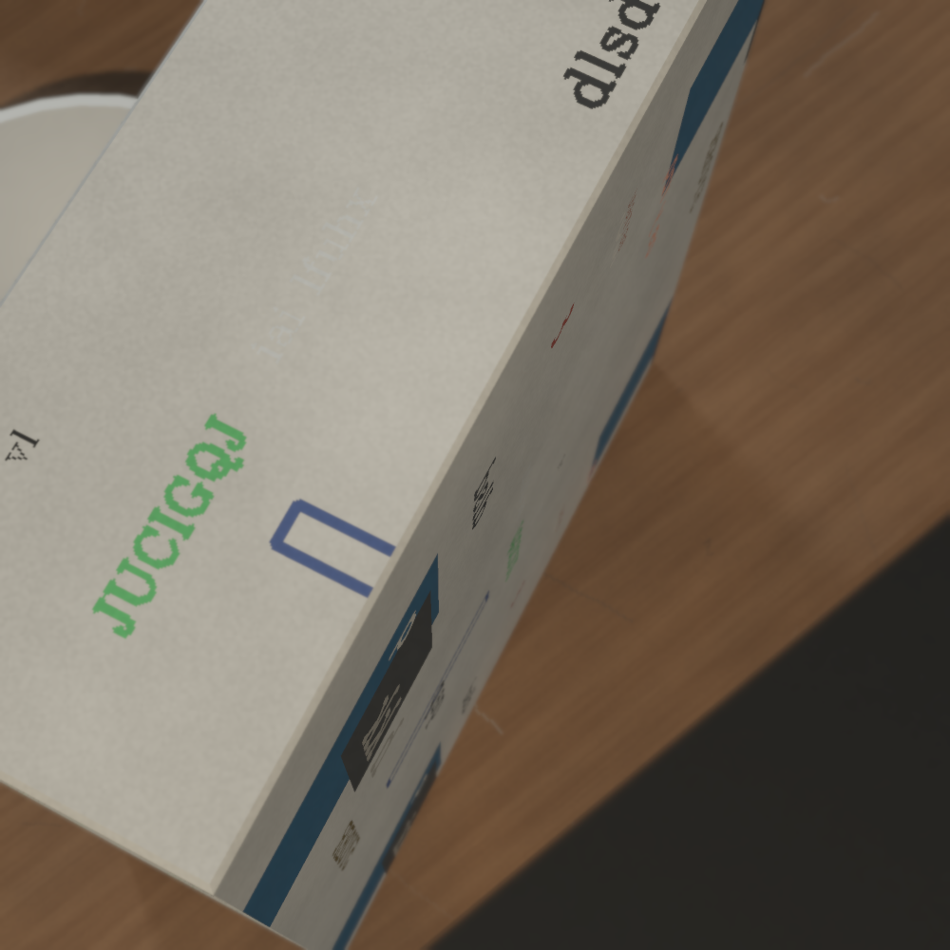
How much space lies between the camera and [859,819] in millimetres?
1264

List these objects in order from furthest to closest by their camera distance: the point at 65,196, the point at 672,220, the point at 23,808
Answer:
the point at 65,196 > the point at 23,808 > the point at 672,220

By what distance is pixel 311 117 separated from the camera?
198mm

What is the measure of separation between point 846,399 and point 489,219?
24.0cm

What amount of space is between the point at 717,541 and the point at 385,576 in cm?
23.2

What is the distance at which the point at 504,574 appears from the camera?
30.7 cm

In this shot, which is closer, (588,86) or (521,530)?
(588,86)

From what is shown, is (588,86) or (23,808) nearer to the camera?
(588,86)

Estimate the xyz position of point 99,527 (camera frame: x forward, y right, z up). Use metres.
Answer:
(0.181, -0.042, -0.006)

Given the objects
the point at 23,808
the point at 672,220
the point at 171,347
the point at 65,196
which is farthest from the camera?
the point at 65,196

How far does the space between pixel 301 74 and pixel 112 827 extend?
0.094 meters

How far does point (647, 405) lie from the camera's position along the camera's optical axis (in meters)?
0.413

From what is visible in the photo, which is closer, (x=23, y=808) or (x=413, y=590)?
(x=413, y=590)

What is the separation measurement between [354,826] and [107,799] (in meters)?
0.098

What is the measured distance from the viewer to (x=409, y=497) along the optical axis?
0.183 m

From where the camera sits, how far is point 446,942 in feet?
4.031

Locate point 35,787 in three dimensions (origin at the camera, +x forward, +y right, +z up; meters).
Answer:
(0.171, -0.047, -0.033)

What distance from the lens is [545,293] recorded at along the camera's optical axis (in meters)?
0.192

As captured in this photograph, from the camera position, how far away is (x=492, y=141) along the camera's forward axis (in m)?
0.198

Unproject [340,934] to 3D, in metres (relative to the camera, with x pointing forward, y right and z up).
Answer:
(0.333, -0.028, -0.095)

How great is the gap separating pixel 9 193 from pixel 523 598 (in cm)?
16.4

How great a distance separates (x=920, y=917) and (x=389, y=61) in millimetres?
1166

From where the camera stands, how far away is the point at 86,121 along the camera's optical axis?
15.58 inches
